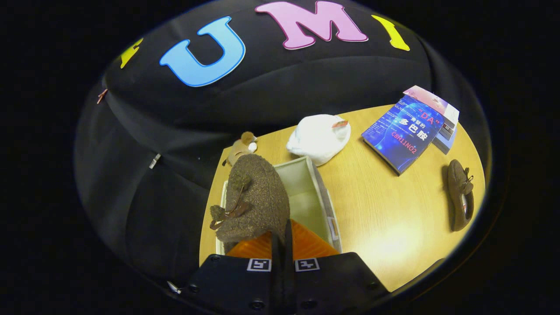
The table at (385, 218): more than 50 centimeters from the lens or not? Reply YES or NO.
NO
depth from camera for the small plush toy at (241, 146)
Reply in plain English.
It's 53.6 centimeters away.
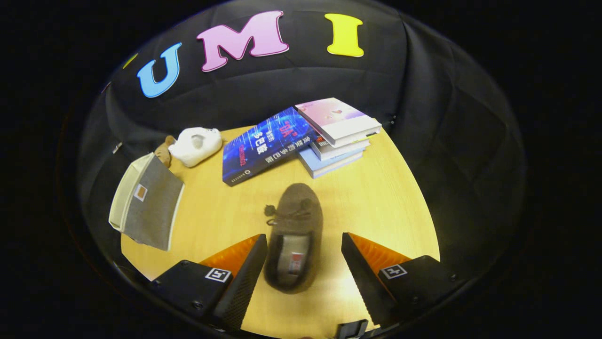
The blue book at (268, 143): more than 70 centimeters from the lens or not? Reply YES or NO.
NO
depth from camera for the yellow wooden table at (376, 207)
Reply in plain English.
It's 29.7 centimeters away.
